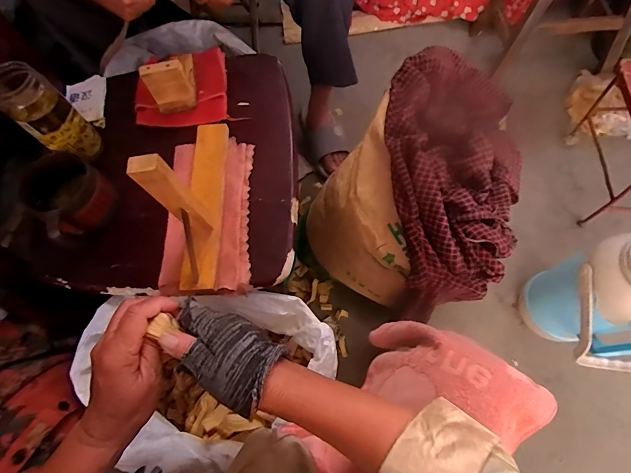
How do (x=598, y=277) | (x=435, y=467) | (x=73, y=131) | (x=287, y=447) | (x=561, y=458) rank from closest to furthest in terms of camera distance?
(x=435, y=467), (x=287, y=447), (x=73, y=131), (x=598, y=277), (x=561, y=458)

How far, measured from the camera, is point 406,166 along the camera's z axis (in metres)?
0.57

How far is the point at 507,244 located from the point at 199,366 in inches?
18.32

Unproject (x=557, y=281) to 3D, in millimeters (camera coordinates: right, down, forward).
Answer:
(516, 97, 786)

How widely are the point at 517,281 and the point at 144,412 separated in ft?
2.73

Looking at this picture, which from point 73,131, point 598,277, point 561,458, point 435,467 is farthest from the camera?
point 561,458

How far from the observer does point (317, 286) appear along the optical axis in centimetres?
92.1

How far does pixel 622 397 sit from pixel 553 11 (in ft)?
3.78

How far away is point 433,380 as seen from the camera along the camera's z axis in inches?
15.25

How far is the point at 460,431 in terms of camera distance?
1.012ft

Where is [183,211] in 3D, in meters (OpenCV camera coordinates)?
(-0.160, -0.030, 0.446)

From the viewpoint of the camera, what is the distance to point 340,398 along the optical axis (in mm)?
325

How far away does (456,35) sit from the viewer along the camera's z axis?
1.24 meters

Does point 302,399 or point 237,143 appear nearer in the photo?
point 302,399

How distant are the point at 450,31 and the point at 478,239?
0.99 meters

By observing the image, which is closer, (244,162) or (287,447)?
(287,447)

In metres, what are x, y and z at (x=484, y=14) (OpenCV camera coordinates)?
(0.531, -0.695, 1.156)

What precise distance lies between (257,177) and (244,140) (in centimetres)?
7.0

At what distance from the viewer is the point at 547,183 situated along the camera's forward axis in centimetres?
100.1

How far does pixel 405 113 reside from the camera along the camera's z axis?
598 mm

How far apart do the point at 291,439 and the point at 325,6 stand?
771mm

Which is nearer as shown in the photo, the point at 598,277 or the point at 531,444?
the point at 598,277

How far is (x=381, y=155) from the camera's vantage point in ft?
2.09
